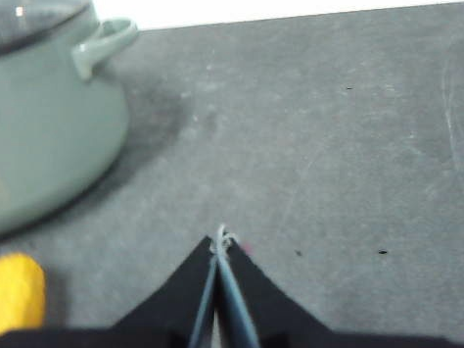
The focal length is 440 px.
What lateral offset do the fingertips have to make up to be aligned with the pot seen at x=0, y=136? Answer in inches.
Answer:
Just about 6 in to the left.
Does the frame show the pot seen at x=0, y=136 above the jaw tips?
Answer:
Yes.
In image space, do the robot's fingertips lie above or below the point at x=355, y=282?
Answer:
The robot's fingertips appear above the point at x=355, y=282 in the photo.
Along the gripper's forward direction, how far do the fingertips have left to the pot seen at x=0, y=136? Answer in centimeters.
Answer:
Roughly 16 cm ahead of the tips.
